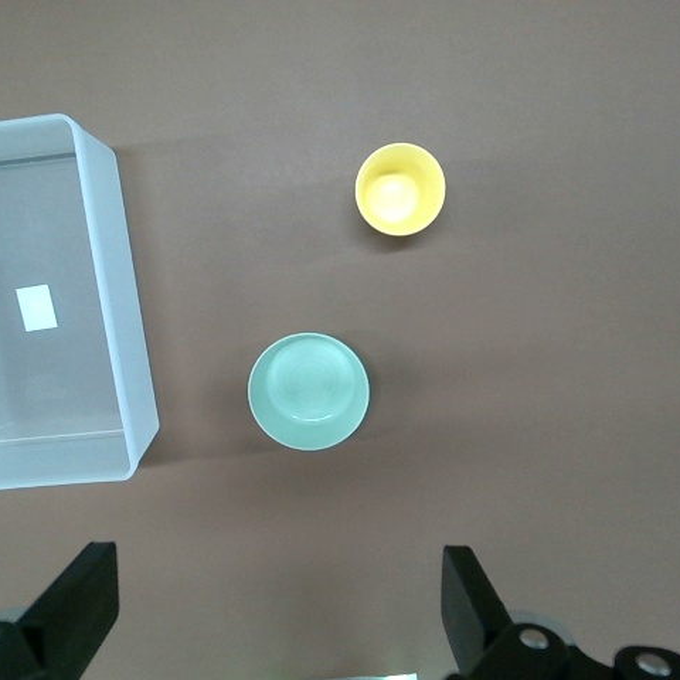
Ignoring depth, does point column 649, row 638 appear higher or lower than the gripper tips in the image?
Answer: lower
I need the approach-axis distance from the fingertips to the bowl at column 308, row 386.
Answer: 41.9 centimetres
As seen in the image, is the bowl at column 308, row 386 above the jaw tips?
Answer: yes
